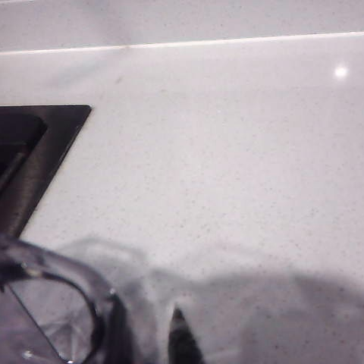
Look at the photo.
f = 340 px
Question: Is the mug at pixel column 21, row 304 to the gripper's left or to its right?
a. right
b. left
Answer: b

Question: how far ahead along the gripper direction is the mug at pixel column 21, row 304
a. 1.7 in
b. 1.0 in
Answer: a

